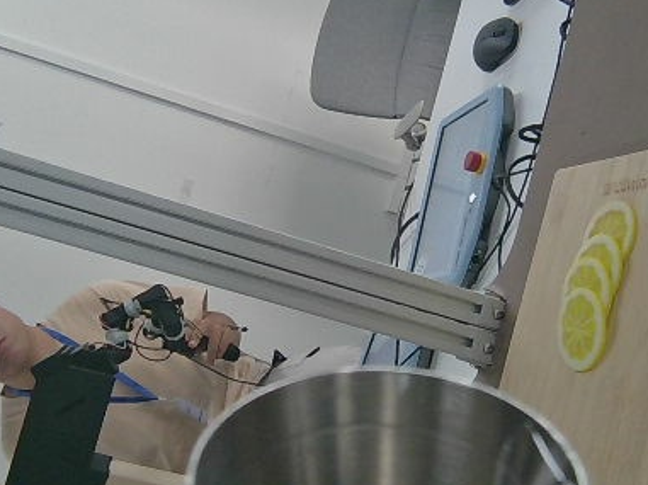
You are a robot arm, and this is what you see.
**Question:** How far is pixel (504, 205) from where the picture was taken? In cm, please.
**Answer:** 105.6 centimeters

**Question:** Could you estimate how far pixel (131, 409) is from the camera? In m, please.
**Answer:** 1.756 meters

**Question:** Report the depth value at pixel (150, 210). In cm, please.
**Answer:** 66.7 centimeters

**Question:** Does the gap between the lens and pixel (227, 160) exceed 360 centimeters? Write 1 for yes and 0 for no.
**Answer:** 0

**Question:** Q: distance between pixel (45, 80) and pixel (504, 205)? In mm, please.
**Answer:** 1917 millimeters

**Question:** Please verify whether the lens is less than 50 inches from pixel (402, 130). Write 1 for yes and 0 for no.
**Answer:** 0

